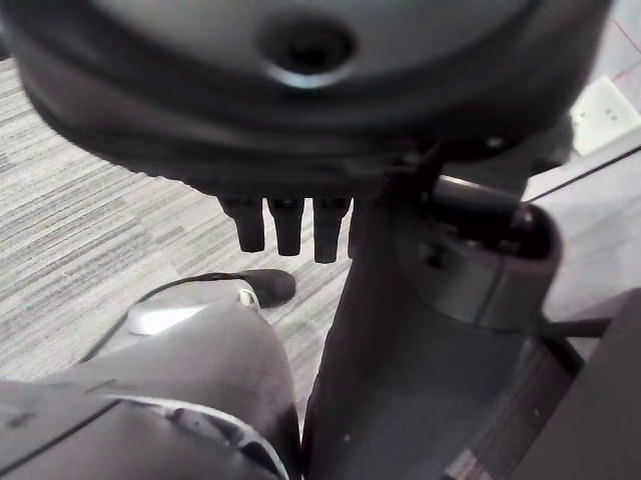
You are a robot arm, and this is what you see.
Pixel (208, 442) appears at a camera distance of 9.4 cm.
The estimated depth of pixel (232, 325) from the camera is 17.6 cm.
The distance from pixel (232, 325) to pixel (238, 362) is 3.8 cm.
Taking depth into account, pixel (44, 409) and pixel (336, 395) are 8.8 cm apart.
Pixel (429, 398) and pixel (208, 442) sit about 7.3 cm from each other.
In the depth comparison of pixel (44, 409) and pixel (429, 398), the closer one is pixel (429, 398).
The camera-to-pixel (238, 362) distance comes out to 14.1 cm.
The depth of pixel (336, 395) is 7.5 cm.
